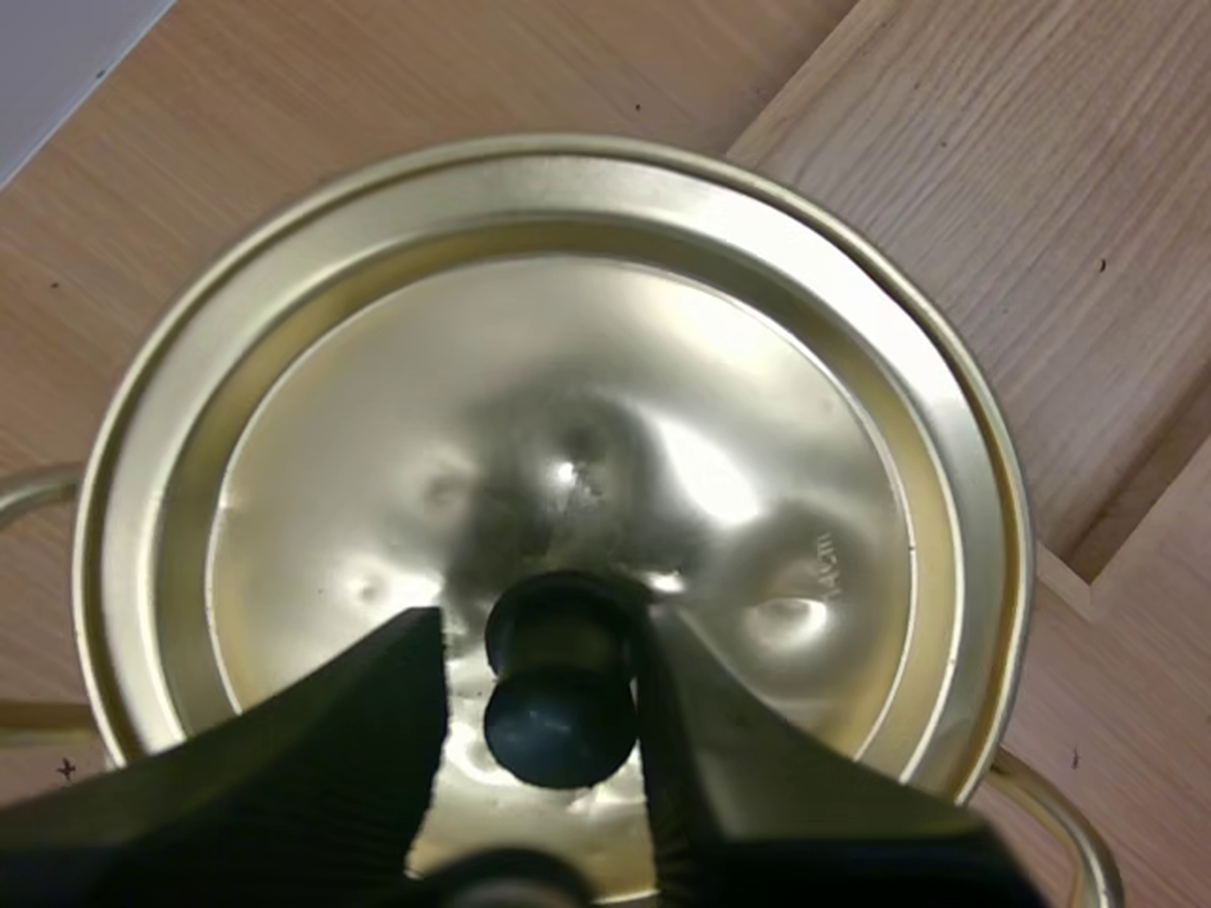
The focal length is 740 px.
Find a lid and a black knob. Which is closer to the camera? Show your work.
Lid: at (502, 360), depth ≈ 12.6 cm
Black knob: at (561, 708), depth ≈ 10.3 cm
Depths: 10.3 < 12.6
Answer: black knob
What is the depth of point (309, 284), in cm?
11.7
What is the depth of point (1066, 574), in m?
0.20
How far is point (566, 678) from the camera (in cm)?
10.5
